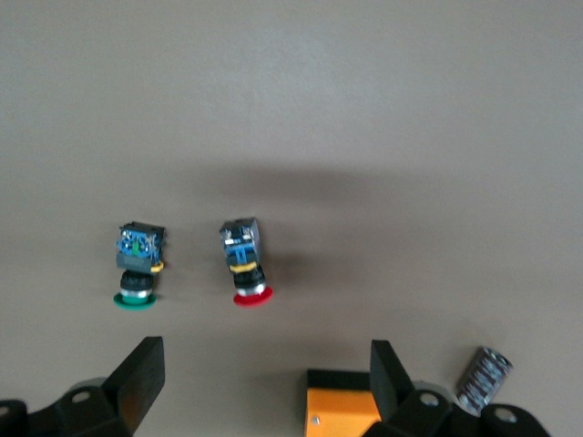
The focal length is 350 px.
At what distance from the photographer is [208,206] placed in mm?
336

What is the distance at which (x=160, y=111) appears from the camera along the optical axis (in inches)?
12.39

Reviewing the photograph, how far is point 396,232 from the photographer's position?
34.0 cm

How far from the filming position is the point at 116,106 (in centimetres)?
31.4

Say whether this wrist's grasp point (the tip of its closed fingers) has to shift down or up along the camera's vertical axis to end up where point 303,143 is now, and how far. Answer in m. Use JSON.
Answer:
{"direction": "up", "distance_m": 0.129}

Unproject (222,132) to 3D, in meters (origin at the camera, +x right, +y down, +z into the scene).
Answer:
(-0.064, -0.079, 0.319)

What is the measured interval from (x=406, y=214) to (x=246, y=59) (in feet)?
0.663

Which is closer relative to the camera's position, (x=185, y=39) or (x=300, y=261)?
(x=185, y=39)

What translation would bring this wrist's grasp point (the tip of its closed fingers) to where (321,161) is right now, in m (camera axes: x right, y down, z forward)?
(0.036, -0.113, 0.160)

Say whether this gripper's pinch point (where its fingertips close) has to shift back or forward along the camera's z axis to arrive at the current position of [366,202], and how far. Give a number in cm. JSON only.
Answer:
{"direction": "forward", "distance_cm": 16.9}

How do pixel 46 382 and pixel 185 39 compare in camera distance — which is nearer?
pixel 185 39

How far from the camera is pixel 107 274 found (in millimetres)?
355

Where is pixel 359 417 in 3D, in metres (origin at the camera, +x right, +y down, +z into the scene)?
(0.060, 0.181, 0.320)

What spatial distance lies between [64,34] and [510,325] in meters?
0.505

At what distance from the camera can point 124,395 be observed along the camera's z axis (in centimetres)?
11.5

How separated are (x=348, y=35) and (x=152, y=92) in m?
0.177

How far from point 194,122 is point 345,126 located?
13.6cm

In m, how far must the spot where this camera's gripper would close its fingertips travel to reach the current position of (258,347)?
0.225

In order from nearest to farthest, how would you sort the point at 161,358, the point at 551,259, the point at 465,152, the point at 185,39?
the point at 161,358, the point at 185,39, the point at 465,152, the point at 551,259

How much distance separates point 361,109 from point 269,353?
26.4cm

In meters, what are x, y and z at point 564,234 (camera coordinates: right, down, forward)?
(0.262, 0.014, 0.338)

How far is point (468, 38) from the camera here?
0.971 feet

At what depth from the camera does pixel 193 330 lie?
14.57 inches

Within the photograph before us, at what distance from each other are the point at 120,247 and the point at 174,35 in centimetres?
19.1

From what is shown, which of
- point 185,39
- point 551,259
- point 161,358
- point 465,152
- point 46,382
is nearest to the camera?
point 161,358

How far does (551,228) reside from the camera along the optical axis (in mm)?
337

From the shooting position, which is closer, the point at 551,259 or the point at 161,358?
the point at 161,358
